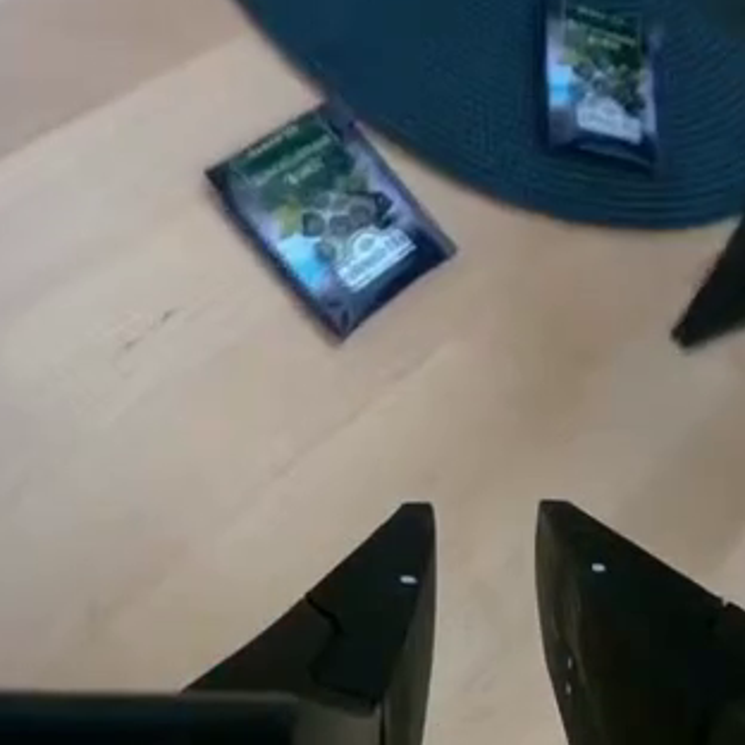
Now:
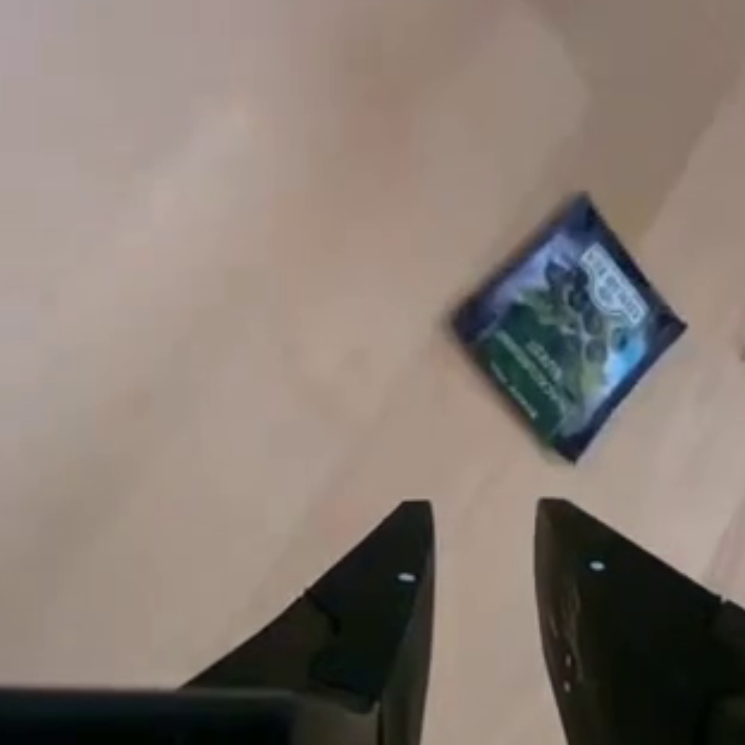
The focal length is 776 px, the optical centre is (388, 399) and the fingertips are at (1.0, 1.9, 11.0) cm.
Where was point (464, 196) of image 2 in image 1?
[604, 459]
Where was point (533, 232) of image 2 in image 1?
[656, 501]
